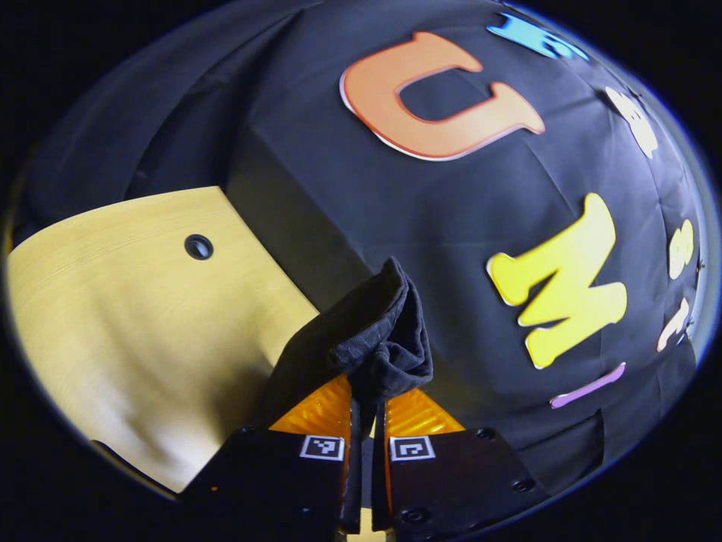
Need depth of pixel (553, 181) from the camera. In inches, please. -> It's about 10.8 in away.
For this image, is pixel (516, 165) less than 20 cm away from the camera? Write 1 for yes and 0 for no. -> 0
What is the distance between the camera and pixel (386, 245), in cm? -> Estimated at 38.7 cm.
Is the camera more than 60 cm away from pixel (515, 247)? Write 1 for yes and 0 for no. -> 0
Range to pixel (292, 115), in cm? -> 32.8 cm.
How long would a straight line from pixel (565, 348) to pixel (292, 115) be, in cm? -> My estimate is 74.6 cm.
